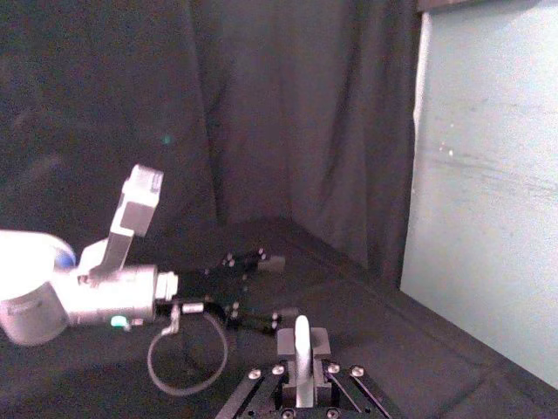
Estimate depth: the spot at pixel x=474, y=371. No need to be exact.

About 41 cm.

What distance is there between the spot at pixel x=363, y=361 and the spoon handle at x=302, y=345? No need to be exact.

About 34 cm.

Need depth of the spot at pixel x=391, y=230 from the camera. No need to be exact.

About 89 cm.

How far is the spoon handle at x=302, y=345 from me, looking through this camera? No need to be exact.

About 14 cm.

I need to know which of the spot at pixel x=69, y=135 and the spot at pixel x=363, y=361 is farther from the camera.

The spot at pixel x=69, y=135.

